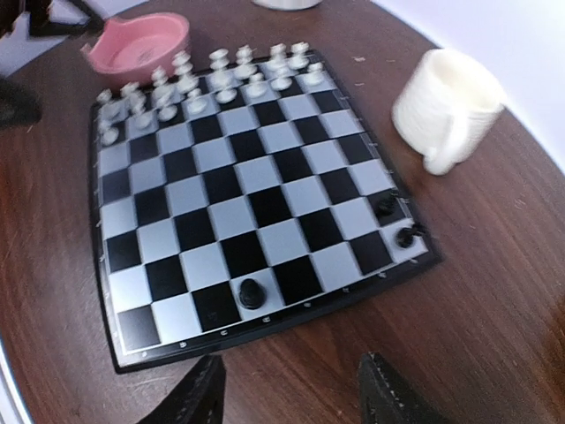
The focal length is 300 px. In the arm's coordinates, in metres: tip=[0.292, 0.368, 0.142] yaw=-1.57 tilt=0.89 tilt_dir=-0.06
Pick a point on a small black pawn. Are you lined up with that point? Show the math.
Small black pawn: at (252, 293)
Spot straight below the gripper: (278, 360)
Gap right in the image ~ -0.019 m
Gap up in the image ~ 0.048 m
Image right, in the arm's axes = (cos(yaw), sin(yaw)) = (cos(-1.57), sin(-1.57)) = (0.001, -1.000)
Image up, in the arm's axes = (-sin(yaw), cos(yaw)) = (1.000, 0.001)
Move = gap right * image right + gap up * image up = -0.019 * (0.001, -1.000) + 0.048 * (1.000, 0.001) = (0.048, 0.019) m
Goal = tip + move = (0.292, 0.368) + (0.048, 0.019) = (0.340, 0.387) m
Length of the move = sqrt(0.048**2 + 0.019**2) = 0.052 m
Lined up (within 0.02 m)? 0.052 >= 0.02, so no
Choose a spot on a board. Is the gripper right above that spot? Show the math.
Board: at (261, 189)
Spot straight below the gripper: (278, 360)
Gap right in the image ~ -0.014 m
Gap up in the image ~ 0.135 m
Image right, in the arm's axes = (cos(yaw), sin(yaw)) = (cos(-1.57), sin(-1.57)) = (0.001, -1.000)
Image up, in the arm's axes = (-sin(yaw), cos(yaw)) = (1.000, 0.001)
Move = gap right * image right + gap up * image up = -0.014 * (0.001, -1.000) + 0.135 * (1.000, 0.001) = (0.135, 0.014) m
Goal = tip + move = (0.292, 0.368) + (0.135, 0.014) = (0.427, 0.382) m
Length of the move = sqrt(0.135**2 + 0.014**2) = 0.136 m
Lined up (within 0.02 m)? 0.136 >= 0.02, so no
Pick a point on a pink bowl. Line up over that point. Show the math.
Pink bowl: at (139, 44)
Spot straight below the gripper: (278, 360)
Gap right in the image ~ -0.195 m
Gap up in the image ~ 0.366 m
Image right, in the arm's axes = (cos(yaw), sin(yaw)) = (cos(-1.57), sin(-1.57)) = (0.001, -1.000)
Image up, in the arm's axes = (-sin(yaw), cos(yaw)) = (1.000, 0.001)
Move = gap right * image right + gap up * image up = -0.195 * (0.001, -1.000) + 0.366 * (1.000, 0.001) = (0.366, 0.195) m
Goal = tip + move = (0.292, 0.368) + (0.366, 0.195) = (0.658, 0.563) m
Length of the move = sqrt(0.366**2 + 0.195**2) = 0.415 m
Already lined up (within 0.02 m)? 0.415 >= 0.02, so no
